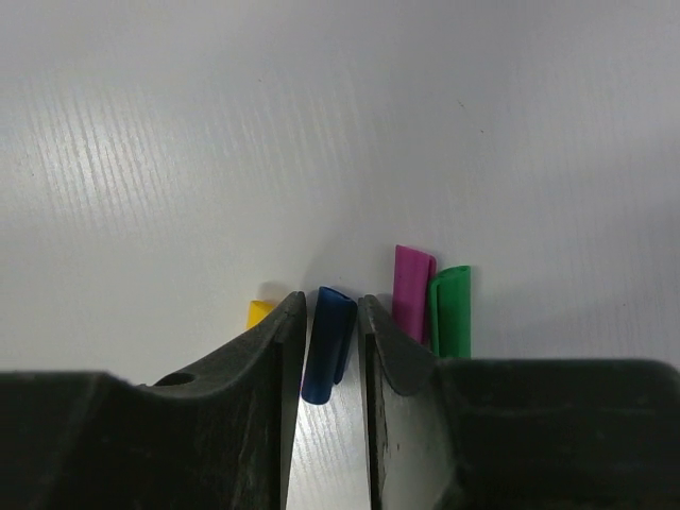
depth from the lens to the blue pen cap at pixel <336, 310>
14.5 centimeters
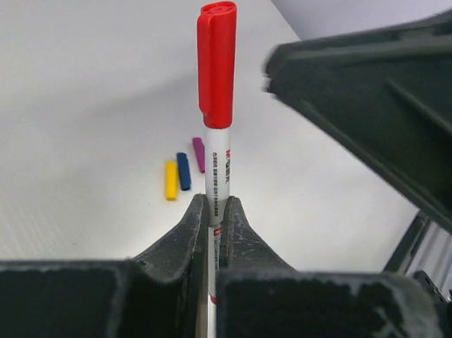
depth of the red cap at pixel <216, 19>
10.4 centimeters
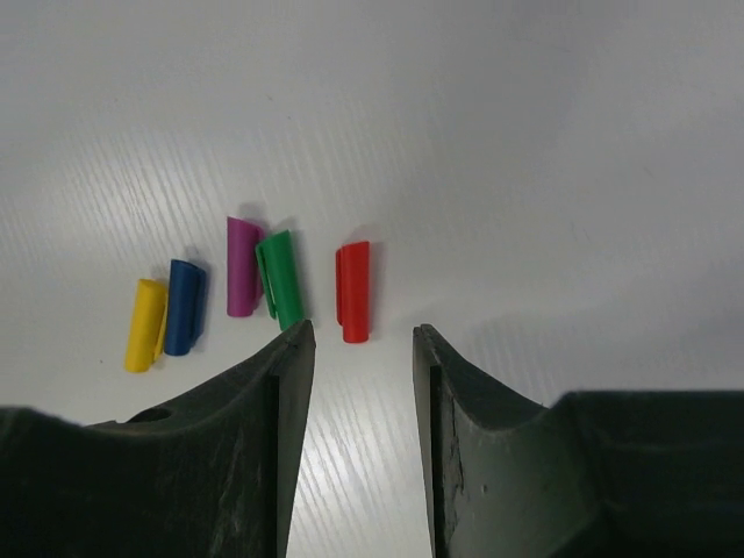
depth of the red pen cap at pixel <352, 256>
18.2 centimeters
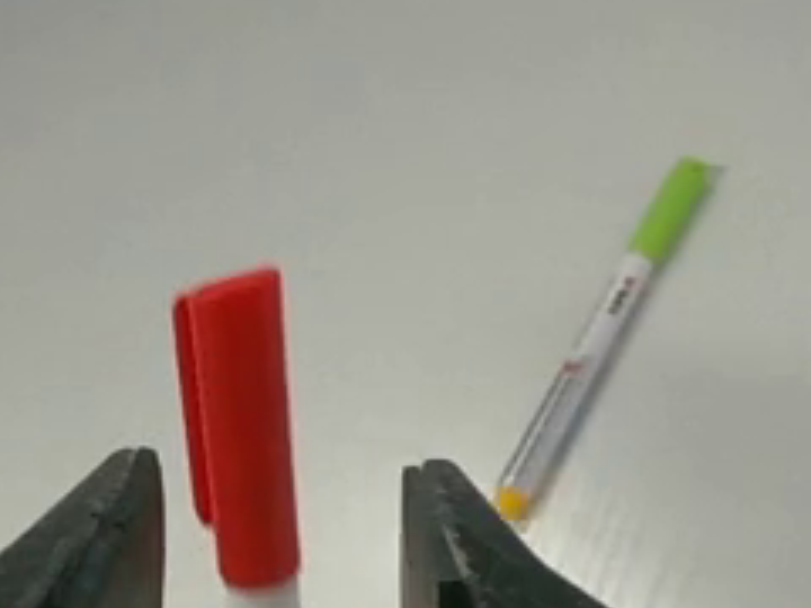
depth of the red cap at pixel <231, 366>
16.1 centimeters
